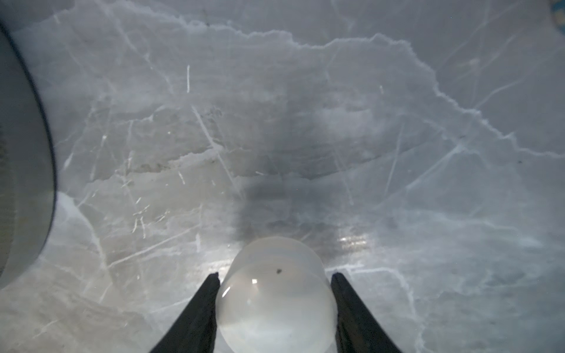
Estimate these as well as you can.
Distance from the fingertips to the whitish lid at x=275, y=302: 0.016 m.
